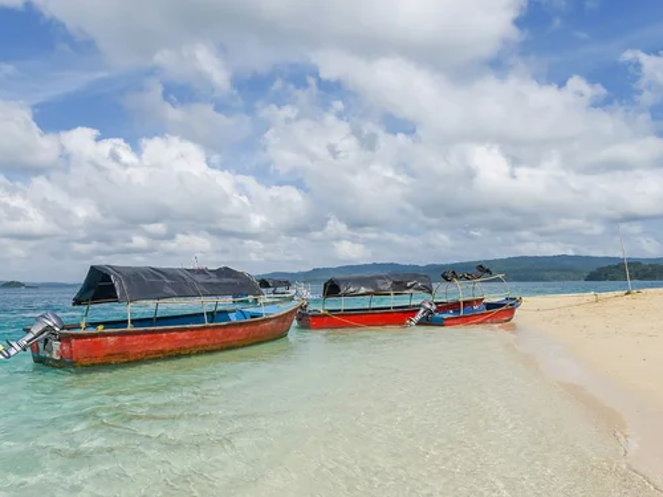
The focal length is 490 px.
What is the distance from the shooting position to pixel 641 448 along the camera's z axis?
7.65m

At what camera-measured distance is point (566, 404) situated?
10.4 meters

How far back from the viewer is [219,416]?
399 inches

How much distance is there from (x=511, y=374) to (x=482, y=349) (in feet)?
16.2

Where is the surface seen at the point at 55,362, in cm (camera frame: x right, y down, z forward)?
(-883, 365, 1515)

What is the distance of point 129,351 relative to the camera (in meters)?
15.8

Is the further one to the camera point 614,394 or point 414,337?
point 414,337

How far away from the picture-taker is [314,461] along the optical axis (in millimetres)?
7561

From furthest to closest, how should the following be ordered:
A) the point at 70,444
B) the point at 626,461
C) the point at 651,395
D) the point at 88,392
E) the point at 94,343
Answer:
the point at 94,343 > the point at 88,392 > the point at 651,395 > the point at 70,444 > the point at 626,461

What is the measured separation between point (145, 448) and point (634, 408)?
9.17 m

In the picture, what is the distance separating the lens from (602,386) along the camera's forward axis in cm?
1183

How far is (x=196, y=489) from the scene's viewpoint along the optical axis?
669 centimetres

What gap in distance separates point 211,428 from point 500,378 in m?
7.83

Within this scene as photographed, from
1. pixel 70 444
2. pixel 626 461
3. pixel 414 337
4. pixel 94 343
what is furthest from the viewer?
pixel 414 337

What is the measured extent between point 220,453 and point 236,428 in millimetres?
1316

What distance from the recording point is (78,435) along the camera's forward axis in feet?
30.1

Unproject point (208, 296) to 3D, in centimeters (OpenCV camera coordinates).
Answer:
(-469, 183, 1840)

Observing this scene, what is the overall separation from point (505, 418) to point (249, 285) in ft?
43.1

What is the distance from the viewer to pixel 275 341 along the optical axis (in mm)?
22500

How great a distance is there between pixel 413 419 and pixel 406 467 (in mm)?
2328

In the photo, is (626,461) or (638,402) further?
(638,402)

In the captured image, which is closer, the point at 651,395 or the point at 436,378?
the point at 651,395

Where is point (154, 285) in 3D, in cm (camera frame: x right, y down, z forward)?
(-625, 132, 1691)
